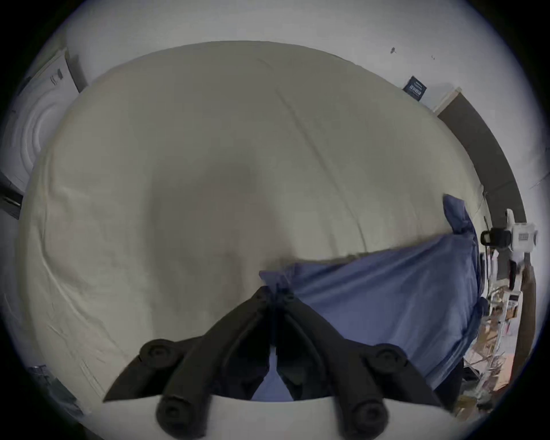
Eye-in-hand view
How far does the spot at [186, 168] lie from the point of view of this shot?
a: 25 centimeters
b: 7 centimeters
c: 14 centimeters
c
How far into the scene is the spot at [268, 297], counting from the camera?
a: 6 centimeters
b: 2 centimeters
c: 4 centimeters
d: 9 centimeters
d
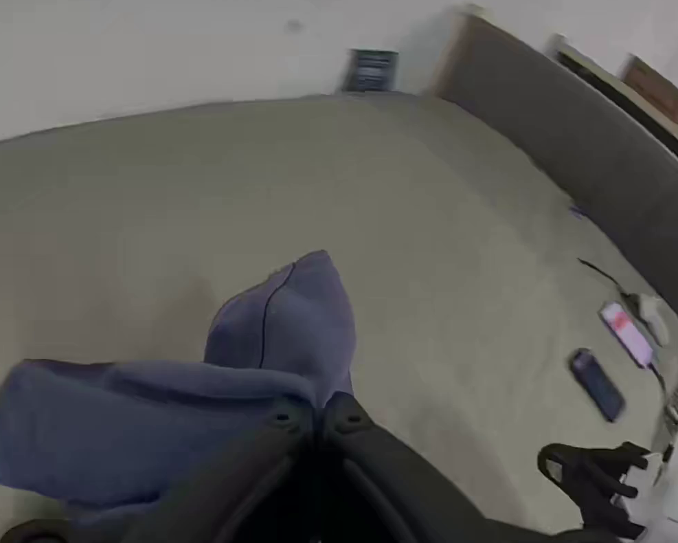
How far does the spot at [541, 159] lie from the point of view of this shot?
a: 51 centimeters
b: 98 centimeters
b
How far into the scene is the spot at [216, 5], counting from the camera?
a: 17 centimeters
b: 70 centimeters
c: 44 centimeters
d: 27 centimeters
b
